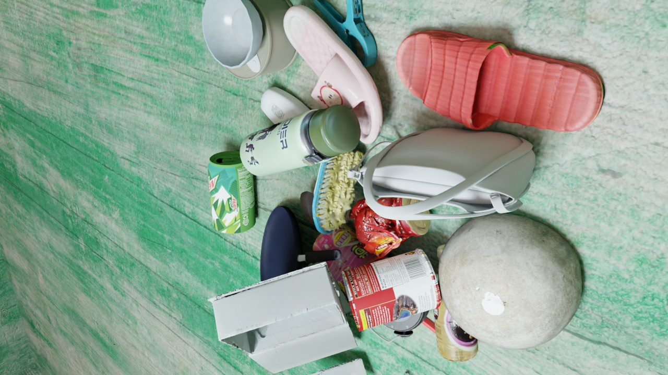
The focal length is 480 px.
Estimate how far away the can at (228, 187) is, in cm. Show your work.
Opposite edges: (227, 150), (236, 233)
Real size across the view ≈ 15.9 cm
Size in pixels = √((236 − 227)² + (233 − 150)²) = 83 px
Distance = focal length × real size / size in pixels = 480 × 15.9 / 83 = 92.0 cm
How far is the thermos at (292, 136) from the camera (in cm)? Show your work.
Opposite edges: (241, 161), (358, 120)
Real size across the view ≈ 18.5 cm
Size in pixels = √((358 − 241)² + (161 − 120)²) = 124 px
Distance = focal length × real size / size in pixels = 480 × 18.5 / 124 = 71.6 cm
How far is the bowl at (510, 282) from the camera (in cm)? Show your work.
Opposite edges: (438, 280), (582, 279)
Real size across the view ≈ 17.9 cm
Size in pixels = √((582 − 438)² + (280 − 279)²) = 144 px
Distance = focal length × real size / size in pixels = 480 × 17.9 / 144 = 59.7 cm
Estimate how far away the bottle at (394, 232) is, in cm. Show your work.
Opposite edges: (354, 224), (429, 224)
Real size across the view ≈ 11.0 cm
Size in pixels = 429 − 354 = 75 px
Distance = focal length × real size / size in pixels = 480 × 11.0 / 75 = 70.4 cm
